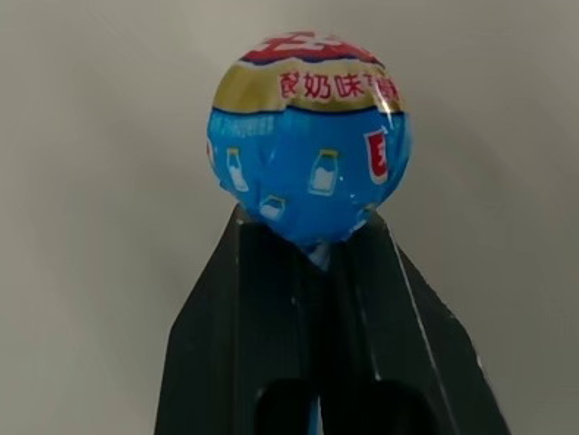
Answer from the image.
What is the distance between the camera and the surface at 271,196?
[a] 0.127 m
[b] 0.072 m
b
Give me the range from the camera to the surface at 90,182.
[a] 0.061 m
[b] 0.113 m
b
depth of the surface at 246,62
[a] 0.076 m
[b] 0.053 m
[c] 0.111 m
a
